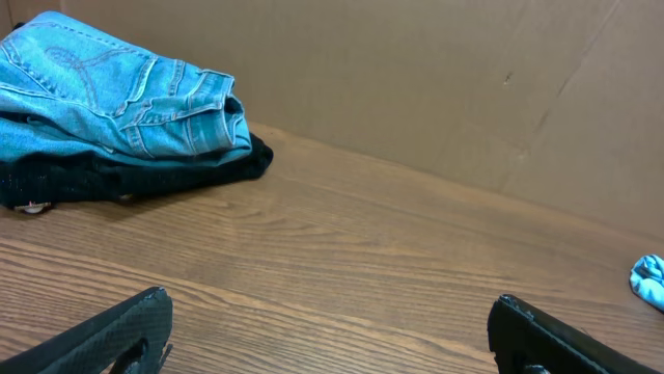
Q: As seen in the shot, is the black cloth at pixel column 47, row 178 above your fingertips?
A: Yes.
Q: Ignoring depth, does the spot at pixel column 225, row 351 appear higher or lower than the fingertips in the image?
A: Lower.
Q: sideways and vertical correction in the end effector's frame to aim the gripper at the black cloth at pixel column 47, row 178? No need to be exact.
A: Left 26 cm, down 5 cm.
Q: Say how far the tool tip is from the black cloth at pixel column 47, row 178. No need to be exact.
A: ~33 cm.
